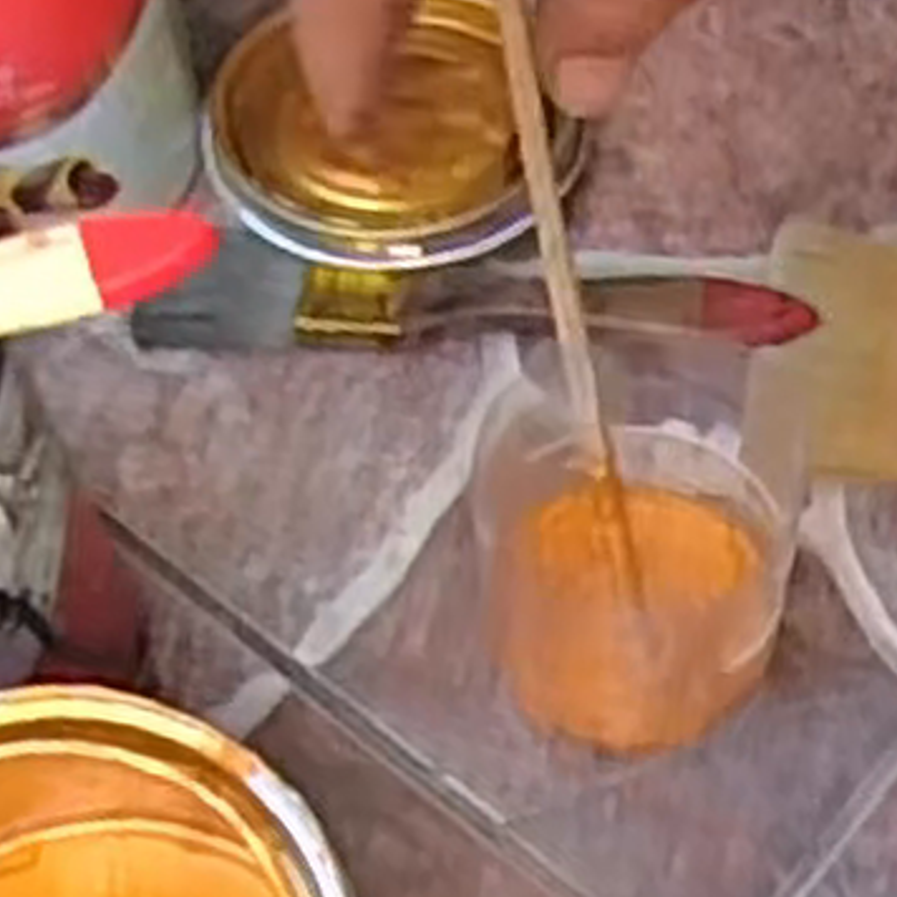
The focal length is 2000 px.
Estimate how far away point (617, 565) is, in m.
0.429
